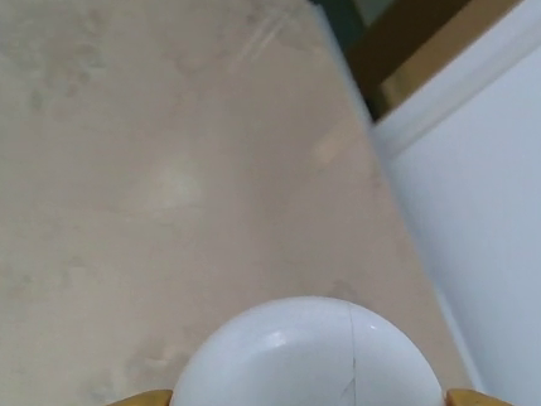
depth gap the spot at x=320, y=226 vs the white charging case near x=303, y=366	44.7 cm.
depth gap the spot at x=445, y=191 vs the spot at x=188, y=269	28.4 cm.
depth gap the spot at x=532, y=329 vs the spot at x=242, y=228	11.9 cm.
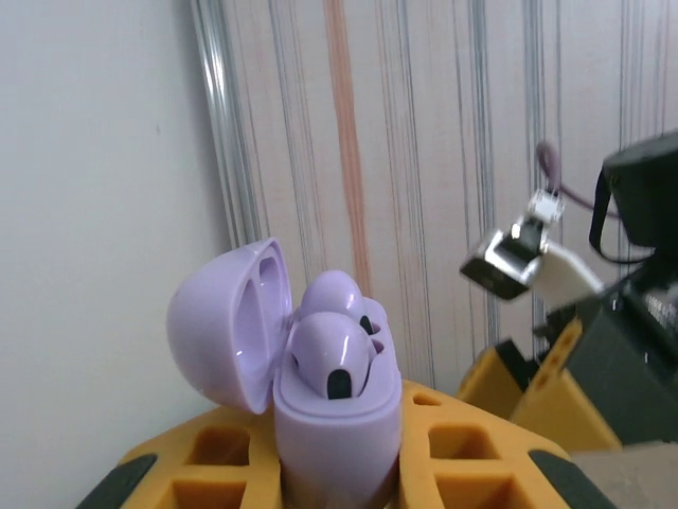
depth gap the spot at x=352, y=251 vs the case near x=335, y=424	72.1 cm.
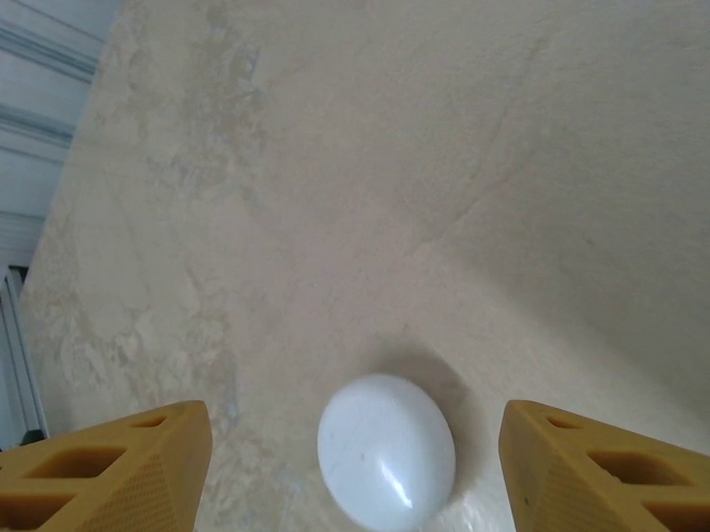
depth gap the worktop near x=388, y=166 vs the white case near x=386, y=449	3.4 cm.
